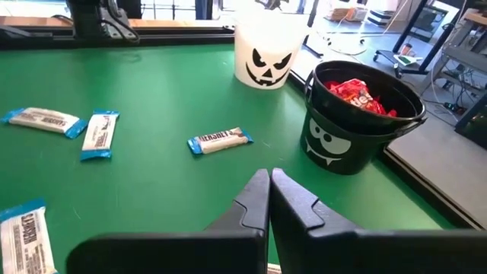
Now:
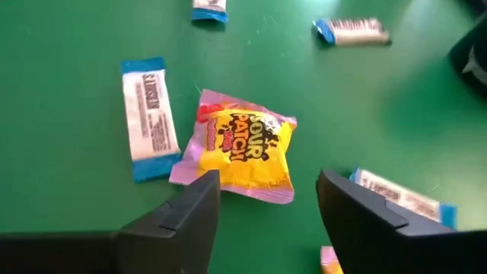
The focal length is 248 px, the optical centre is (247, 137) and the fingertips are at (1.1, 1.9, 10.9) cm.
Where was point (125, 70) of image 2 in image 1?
[4, 217]
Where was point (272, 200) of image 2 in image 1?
out of view
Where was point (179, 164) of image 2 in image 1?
out of view
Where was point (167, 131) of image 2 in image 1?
[43, 258]
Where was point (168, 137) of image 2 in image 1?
[44, 263]
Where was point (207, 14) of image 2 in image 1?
[93, 153]
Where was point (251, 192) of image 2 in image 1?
out of view
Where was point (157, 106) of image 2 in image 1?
[34, 239]
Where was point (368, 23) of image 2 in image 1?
[229, 132]
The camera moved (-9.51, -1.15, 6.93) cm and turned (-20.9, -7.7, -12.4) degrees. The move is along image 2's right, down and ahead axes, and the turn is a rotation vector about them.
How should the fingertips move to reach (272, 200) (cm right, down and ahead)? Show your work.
Same point in image 1: out of view, so can't triangulate
Depth ~ 15.1 cm
Right of the camera = (x - centre x) * depth / focal length = (272 - 247) * 15.1 / 248 = 1.5 cm
Down from the camera = (y - centre y) * depth / focal length = (200 - 137) * 15.1 / 248 = 3.8 cm
From the fingertips = (right, down, depth) - fingertips = (1.5, 3.8, 15.1) - (1.1, 1.9, 10.9) = (0.4, 1.9, 4.2) cm
Would closing now pinch that exact spot? no
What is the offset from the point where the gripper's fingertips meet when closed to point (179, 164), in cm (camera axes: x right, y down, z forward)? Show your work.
Same point in image 1: out of view, so can't triangulate
Depth ~ 15.7 cm
Right of the camera = (x - centre x) * depth / focal length = (179 - 247) * 15.7 / 248 = -4.3 cm
Down from the camera = (y - centre y) * depth / focal length = (164 - 137) * 15.7 / 248 = 1.7 cm
From the fingertips = (right, down, depth) - fingertips = (-4.3, 1.7, 15.7) - (1.1, 1.9, 10.9) = (-5.4, -0.2, 4.8) cm
Would closing now pinch that exact spot? no
